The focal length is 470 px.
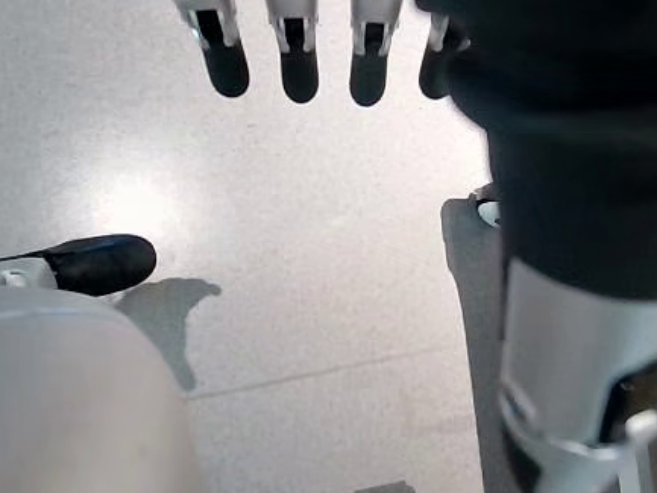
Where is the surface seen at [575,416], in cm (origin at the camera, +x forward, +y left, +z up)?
(6.4, -3.3, -2.3)

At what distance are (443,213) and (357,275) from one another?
0.17 meters

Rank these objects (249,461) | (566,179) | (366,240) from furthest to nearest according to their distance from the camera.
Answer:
(366,240) > (249,461) > (566,179)

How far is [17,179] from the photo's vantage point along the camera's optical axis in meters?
0.53

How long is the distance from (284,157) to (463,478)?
0.49 m

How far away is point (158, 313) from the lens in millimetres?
548

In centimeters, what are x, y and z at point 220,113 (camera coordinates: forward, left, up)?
(59.9, 13.5, 16.7)

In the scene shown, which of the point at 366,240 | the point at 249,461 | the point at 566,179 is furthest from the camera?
the point at 366,240

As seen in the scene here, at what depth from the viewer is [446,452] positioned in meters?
0.63

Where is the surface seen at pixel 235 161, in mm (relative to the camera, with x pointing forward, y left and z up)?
(596, 116, 106)

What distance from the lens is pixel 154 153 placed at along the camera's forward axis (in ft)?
1.87

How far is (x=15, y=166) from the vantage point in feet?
1.73

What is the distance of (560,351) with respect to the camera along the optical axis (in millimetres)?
61

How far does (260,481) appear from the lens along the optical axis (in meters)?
0.55

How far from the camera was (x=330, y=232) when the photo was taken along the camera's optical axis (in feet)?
2.04

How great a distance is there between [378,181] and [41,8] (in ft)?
1.46

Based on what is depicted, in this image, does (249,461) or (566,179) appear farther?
(249,461)

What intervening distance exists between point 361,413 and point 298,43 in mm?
529

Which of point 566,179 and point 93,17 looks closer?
point 566,179

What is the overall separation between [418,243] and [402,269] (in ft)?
0.14

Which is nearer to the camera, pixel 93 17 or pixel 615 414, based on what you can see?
pixel 615 414

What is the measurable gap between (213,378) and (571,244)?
551mm

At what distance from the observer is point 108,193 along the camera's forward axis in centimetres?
55.1
